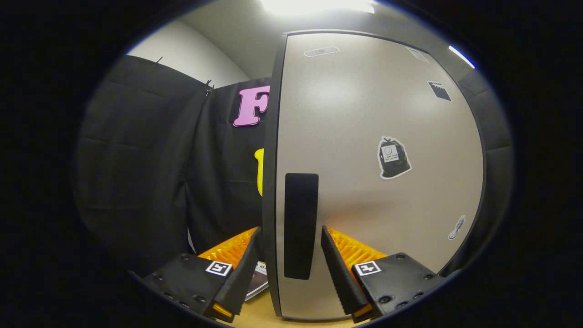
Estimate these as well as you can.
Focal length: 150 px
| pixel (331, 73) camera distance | 0.152 m |
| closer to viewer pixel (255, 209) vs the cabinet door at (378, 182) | the cabinet door at (378, 182) |
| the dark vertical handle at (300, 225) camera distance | 0.142 m |
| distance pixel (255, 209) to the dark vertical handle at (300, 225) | 0.640 m |
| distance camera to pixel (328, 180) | 0.143 m |
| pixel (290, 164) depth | 0.153 m |
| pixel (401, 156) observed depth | 0.128 m |
